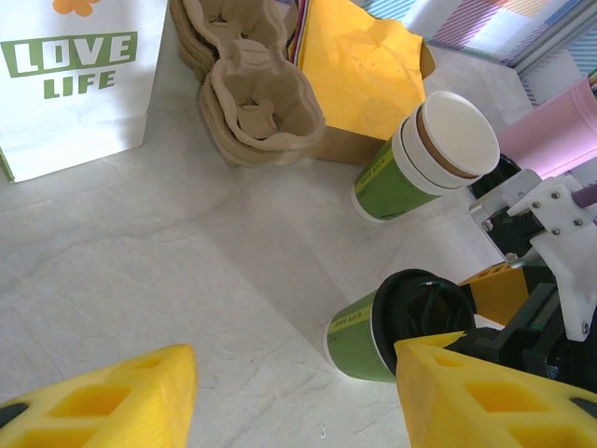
### Considering only vertical motion in the image, which direction moves the gripper toward the yellow bag near (x=359, y=75)?
up

### To get the green paper cup near (x=366, y=336) over to the yellow bag near (x=359, y=75), would it have to move closer to the camera or farther from the camera?
farther

### which way from the green paper cup near (x=366, y=336) are the jaws in the image, right or left?
left

### Need to move the gripper away from the yellow bag near (x=359, y=75) — which way sideways should it go?
left

